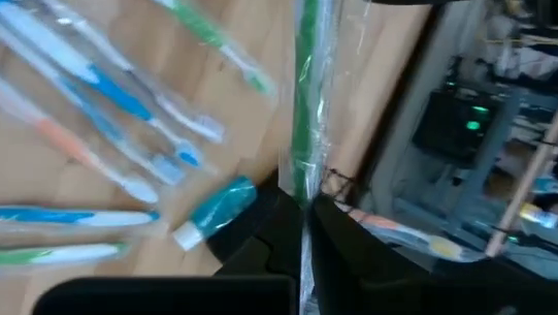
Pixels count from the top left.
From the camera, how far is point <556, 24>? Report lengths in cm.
13.7 cm.
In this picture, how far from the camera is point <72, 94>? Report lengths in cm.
20.7 cm.
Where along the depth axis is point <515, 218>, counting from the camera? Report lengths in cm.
259.6 cm.
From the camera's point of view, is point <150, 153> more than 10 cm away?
Yes.
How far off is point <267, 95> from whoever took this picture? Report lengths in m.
0.333 m.
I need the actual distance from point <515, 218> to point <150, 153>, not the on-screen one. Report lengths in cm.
305.0 cm.
